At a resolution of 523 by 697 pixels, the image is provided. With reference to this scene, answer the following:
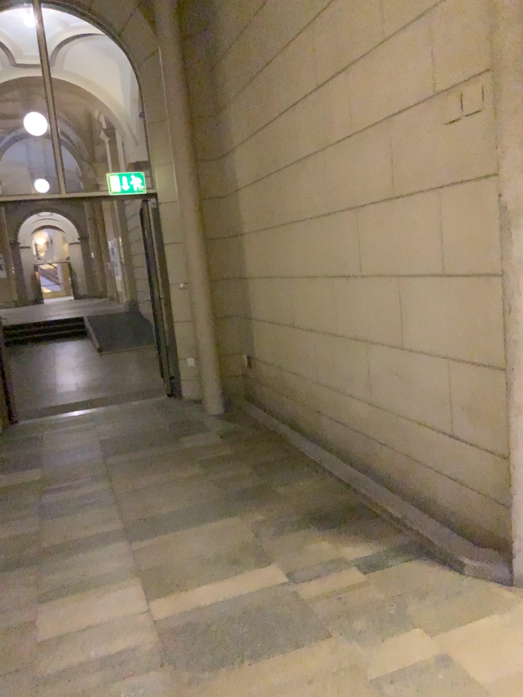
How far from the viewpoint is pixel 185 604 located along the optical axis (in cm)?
243

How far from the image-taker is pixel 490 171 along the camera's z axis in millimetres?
2326

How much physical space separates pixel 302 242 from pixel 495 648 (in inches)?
112

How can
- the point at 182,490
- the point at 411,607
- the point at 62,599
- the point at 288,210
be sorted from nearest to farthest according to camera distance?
the point at 411,607
the point at 62,599
the point at 182,490
the point at 288,210

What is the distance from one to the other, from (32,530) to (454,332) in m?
2.51

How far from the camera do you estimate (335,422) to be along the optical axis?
13.4 ft

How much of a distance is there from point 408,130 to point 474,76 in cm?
51

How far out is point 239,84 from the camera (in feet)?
16.3

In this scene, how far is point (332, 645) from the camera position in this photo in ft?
6.87

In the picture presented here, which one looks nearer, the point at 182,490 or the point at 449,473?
the point at 449,473

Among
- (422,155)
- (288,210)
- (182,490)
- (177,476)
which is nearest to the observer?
(422,155)

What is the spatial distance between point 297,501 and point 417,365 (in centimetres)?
105

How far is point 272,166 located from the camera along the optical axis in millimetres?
4500

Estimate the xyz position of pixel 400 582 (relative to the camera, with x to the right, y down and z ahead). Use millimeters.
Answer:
(590, 1018, 2447)

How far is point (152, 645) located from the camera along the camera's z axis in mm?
2193

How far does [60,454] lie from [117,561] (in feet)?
6.32

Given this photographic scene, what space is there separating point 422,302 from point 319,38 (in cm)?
181

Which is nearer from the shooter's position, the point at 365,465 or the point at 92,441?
the point at 365,465

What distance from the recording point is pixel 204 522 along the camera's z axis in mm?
3182

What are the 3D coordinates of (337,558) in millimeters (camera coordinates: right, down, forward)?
(359, 1008, 2695)

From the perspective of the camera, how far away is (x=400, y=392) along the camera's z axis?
3258 millimetres

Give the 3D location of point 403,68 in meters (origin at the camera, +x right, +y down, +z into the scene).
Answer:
(0.69, -1.32, 2.81)

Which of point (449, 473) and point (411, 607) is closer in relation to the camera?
point (411, 607)
